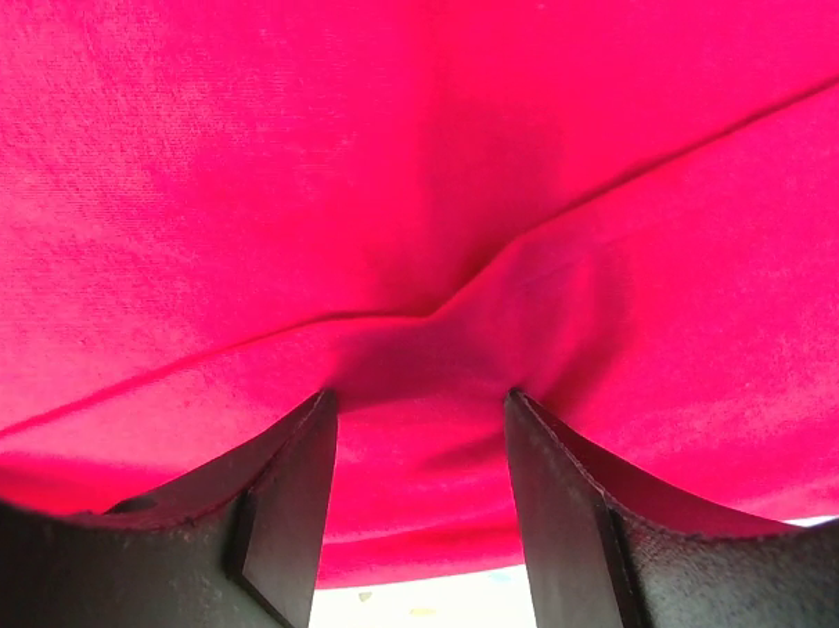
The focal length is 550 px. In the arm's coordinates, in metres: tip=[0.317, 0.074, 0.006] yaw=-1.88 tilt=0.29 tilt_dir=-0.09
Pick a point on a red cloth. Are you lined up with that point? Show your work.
Red cloth: at (421, 208)
Where the gripper would land: (419, 405)
Error right in the picture ≈ 0.002 m
Error up in the picture ≈ 0.057 m
Picture right, in the arm's axes = (cos(yaw), sin(yaw)) = (cos(-1.88), sin(-1.88)) = (-0.304, -0.953)
Picture up, in the arm's axes = (-sin(yaw), cos(yaw)) = (0.953, -0.304)
Move = error right × picture right + error up × picture up = 0.002 × (-0.304, -0.953) + 0.057 × (0.953, -0.304) = (0.054, -0.019) m
Goal = tip + move = (0.317, 0.074) + (0.054, -0.019) = (0.371, 0.055) m
Distance to move = √(0.054² + (-0.019)²) = 0.057 m
Lined up (within 0.02 m)? 0.057 ≥ 0.02, so no
